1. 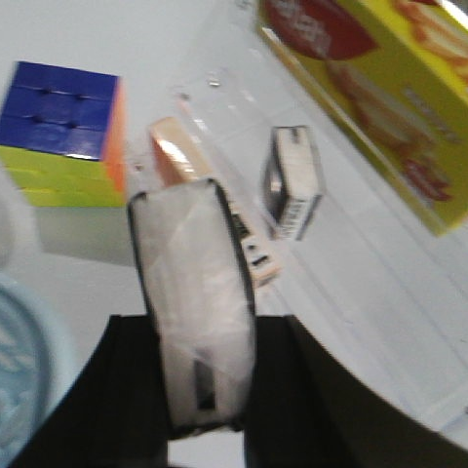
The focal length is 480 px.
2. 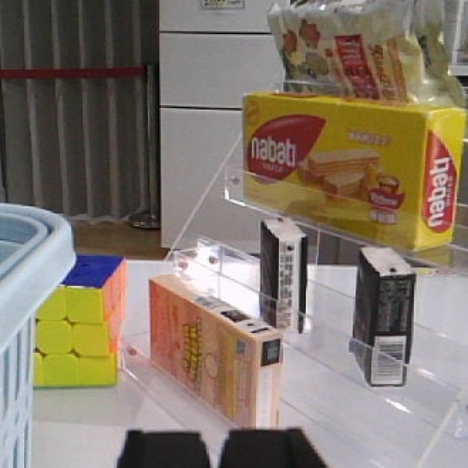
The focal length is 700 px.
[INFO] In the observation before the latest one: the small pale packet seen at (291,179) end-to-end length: 8.0 cm
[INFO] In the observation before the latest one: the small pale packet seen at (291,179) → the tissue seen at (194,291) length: 22.8 cm
